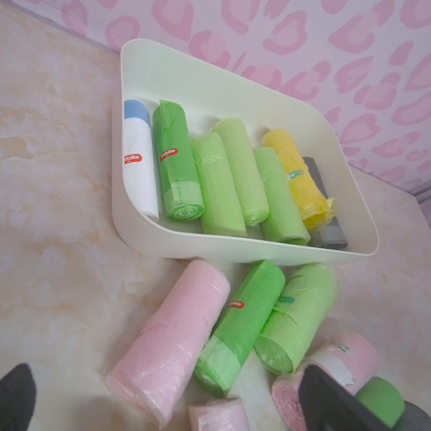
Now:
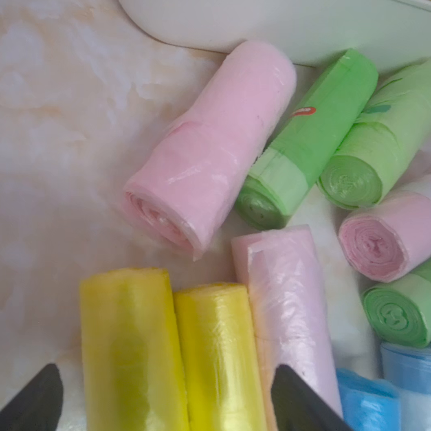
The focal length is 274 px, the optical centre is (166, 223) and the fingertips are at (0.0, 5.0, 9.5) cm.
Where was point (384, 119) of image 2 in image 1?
[290, 310]
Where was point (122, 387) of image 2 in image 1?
out of view
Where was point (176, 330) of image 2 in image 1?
out of view
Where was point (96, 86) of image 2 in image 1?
[97, 286]
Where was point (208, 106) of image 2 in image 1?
[171, 311]
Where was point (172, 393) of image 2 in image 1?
out of view
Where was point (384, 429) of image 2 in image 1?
out of view
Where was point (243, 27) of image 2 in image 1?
[196, 252]
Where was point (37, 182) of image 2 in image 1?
[50, 363]
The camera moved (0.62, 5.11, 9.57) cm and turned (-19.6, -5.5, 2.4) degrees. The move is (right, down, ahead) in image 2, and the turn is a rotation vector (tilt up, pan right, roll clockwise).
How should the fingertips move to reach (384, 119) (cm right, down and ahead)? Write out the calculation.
Same point in image 1: (290, 310)
Lens distortion: small, but non-square pixels can throw off triangulation
Estimated depth ≈ 19.8 cm
Right of the camera ≈ 15.8 cm
Down from the camera ≈ -7.1 cm
From the fingertips = (right, down, depth) - fingertips = (15.8, -7.1, 19.8) - (0.0, 5.0, 9.5) = (15.8, -12.1, 10.3) cm
Would closing now pinch that exact spot? no
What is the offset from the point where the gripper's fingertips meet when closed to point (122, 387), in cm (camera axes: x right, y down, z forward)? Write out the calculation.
Same point in image 1: out of view, so can't triangulate
Estimated depth ≈ 12.2 cm
Right of the camera ≈ -2.0 cm
Down from the camera ≈ 6.8 cm
From the fingertips = (right, down, depth) - fingertips = (-2.0, 6.8, 12.2) - (0.0, 5.0, 9.5) = (-2.0, 1.8, 2.7) cm
Would closing now pinch that exact spot? no
